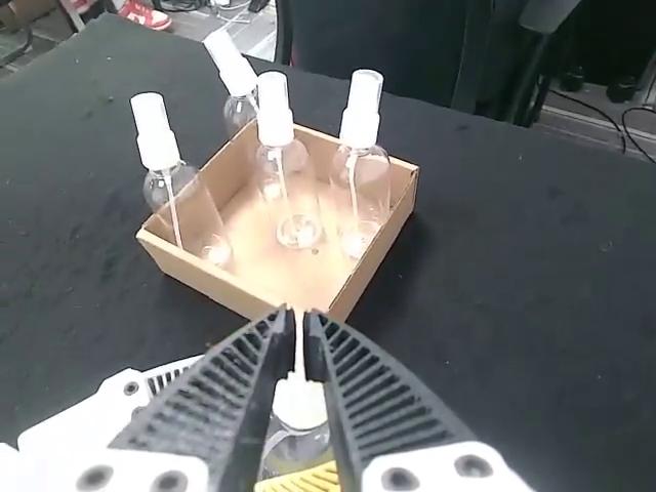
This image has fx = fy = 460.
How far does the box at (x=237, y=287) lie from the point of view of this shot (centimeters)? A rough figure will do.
29 centimeters
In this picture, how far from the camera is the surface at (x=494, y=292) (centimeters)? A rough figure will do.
32 centimeters
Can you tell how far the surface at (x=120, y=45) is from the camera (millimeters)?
532 millimeters
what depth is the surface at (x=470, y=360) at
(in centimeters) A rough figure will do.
30 centimeters
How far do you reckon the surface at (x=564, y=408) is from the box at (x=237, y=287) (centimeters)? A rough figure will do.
21 centimeters
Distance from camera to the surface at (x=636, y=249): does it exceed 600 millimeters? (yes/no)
No
